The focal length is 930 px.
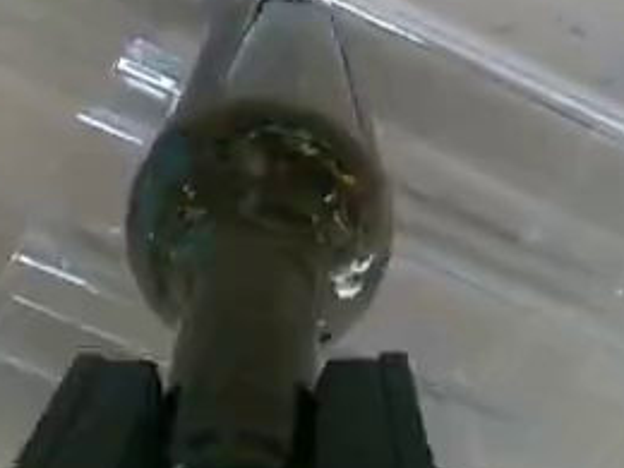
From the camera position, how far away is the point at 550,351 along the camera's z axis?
533 millimetres

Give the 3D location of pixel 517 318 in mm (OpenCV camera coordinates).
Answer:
(113, 45, 525)

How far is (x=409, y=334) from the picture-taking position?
52.8 centimetres

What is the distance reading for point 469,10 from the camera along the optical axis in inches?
18.00

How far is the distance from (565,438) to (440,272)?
0.424ft

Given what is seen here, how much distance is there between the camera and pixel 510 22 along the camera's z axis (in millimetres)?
460

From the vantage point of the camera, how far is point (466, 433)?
1.812 feet

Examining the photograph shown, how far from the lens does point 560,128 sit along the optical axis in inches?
18.97

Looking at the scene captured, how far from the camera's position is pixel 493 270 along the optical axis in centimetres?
51.3

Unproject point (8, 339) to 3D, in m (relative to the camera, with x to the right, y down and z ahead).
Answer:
(-0.170, 0.058, 0.528)

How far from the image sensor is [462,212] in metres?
0.500

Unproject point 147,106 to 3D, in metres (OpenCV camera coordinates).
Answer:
(-0.085, -0.066, 0.475)

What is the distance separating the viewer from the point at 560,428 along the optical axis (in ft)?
1.813

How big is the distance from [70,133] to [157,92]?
0.168 feet
